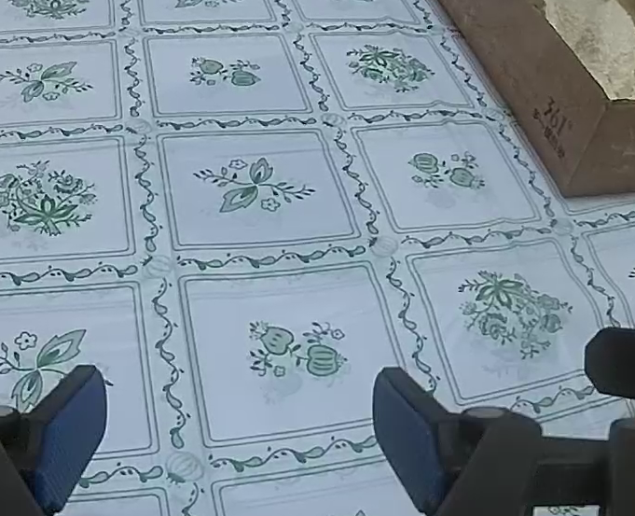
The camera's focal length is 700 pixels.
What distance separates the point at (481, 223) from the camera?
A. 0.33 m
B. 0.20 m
A
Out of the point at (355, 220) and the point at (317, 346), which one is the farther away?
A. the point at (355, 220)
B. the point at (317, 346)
A
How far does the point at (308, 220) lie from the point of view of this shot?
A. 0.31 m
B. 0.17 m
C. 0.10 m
A
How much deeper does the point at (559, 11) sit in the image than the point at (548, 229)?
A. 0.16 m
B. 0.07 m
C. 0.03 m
B
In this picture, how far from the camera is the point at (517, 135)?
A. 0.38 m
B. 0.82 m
A
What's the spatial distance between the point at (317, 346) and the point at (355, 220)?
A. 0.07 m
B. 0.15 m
A
